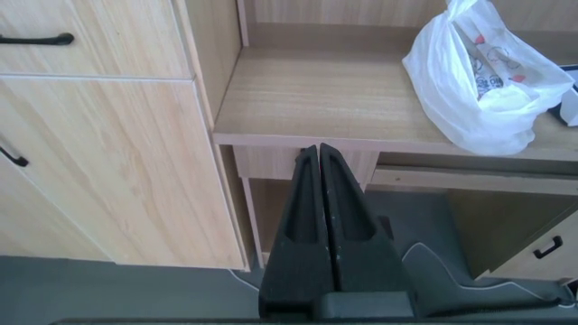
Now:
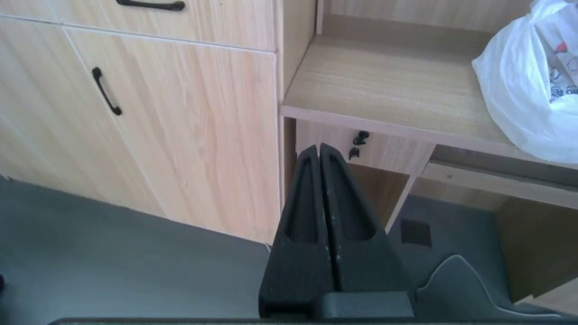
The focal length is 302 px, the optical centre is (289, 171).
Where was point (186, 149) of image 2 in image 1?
[117, 190]
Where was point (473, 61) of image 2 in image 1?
[403, 60]
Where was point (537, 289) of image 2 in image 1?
[492, 264]
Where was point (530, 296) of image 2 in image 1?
[487, 271]
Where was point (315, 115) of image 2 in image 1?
[251, 138]
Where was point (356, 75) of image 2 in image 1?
[290, 88]
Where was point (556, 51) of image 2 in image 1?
[476, 43]
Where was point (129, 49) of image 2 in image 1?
[17, 92]
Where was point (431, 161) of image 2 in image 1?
[378, 167]
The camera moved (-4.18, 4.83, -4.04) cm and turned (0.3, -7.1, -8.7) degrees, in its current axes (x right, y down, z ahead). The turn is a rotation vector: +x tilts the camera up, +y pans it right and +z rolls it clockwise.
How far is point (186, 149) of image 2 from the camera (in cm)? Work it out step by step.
Same point in image 1: (117, 190)
Lens distortion: small
With the camera's turn undone = (117, 190) rotated by (-0.3, 7.1, 8.7) degrees = (162, 168)
Disparity in x = 162 - 186 = -24 px
Pixels from centre = 162 - 289 = -127 px
Depth = (focal length * move right - pixels from centre * move ahead) / disparity = (302 * (-4.18) - (-127) * (-4.04)) / (-24) = (-1262.36 - 513.08) / (-24) = -1775.44 / (-24) = 74.0 cm
